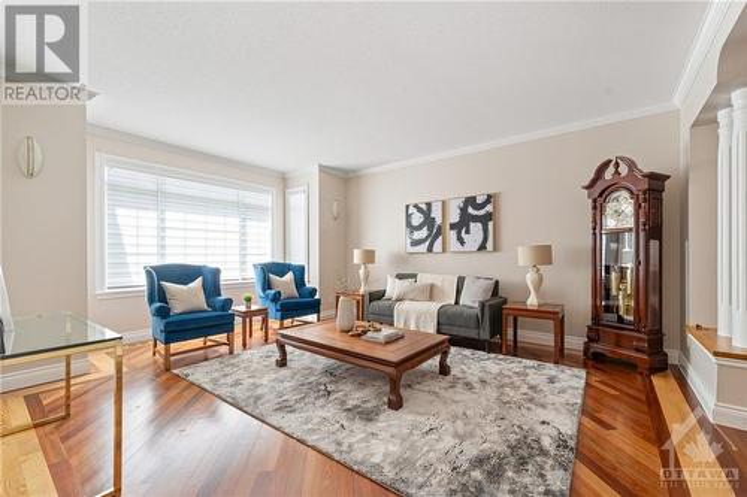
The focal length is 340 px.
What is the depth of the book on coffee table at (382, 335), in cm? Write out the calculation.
Edge pixels: (362, 338), (402, 331)
Actual size ≈ 34.6 cm
Apparent size = √((402 − 362)² + (338 − 331)²) = 41 px
Distance from the camera = focal length × actual size ÷ apparent size = 340 × 34.6 ÷ 41 = 286.9 cm
